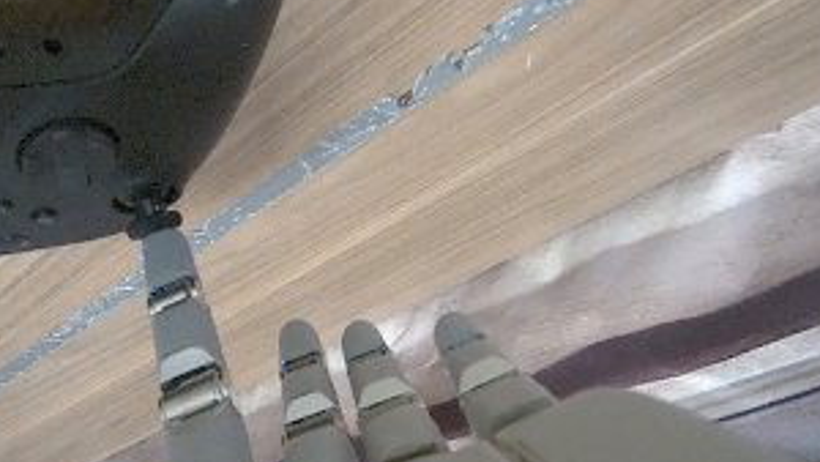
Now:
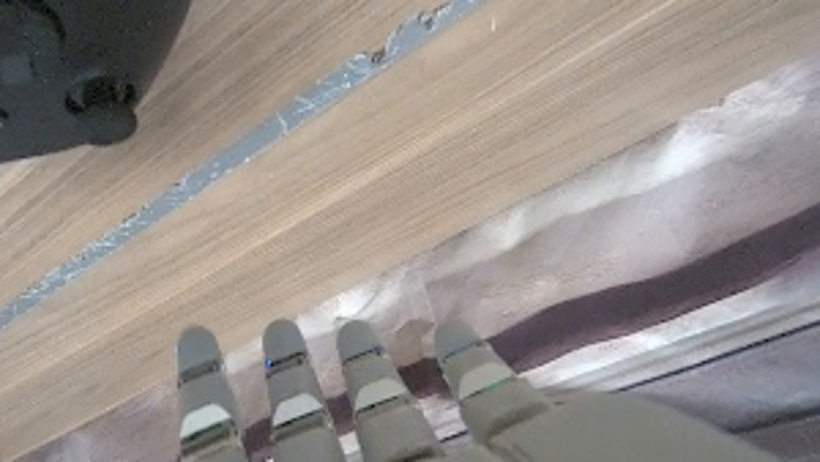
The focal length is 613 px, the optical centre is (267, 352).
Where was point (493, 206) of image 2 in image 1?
[531, 238]
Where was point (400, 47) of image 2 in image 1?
[428, 89]
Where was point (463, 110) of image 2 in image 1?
[497, 147]
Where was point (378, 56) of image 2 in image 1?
[405, 98]
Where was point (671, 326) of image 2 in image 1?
[726, 367]
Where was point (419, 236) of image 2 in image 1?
[453, 270]
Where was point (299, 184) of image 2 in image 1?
[325, 225]
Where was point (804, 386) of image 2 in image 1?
out of view
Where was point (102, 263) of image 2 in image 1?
[124, 306]
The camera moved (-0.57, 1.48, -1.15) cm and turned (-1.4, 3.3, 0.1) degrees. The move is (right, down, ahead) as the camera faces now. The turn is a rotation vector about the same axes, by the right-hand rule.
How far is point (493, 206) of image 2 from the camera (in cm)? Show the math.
Same point in image 1: (531, 238)
Lens distortion: small, but non-square pixels can throw off triangulation
Depth by eye ≈ 47.2 cm
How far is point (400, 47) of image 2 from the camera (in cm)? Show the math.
Same point in image 1: (428, 89)
Lens distortion: small, but non-square pixels can throw off triangulation
Depth by eye ≈ 26.0 cm
